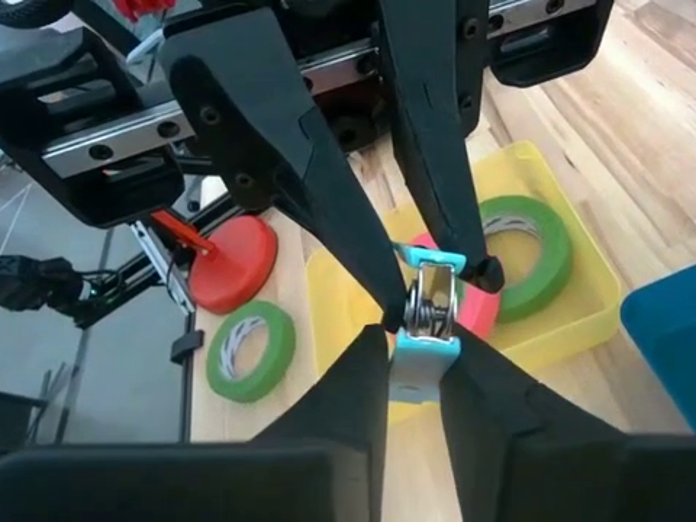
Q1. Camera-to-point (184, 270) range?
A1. Close to 28.3 in.

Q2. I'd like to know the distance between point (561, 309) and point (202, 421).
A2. Estimated: 16.9 in.

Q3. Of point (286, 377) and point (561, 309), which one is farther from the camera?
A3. The more distant is point (286, 377).

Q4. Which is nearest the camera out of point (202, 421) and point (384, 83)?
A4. Point (384, 83) is nearer the lens.

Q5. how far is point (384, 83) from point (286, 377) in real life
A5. The distance is about 17.4 in.

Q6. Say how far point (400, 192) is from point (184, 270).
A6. It's about 14.0 in.

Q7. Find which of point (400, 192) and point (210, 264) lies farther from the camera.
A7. That would be point (210, 264).

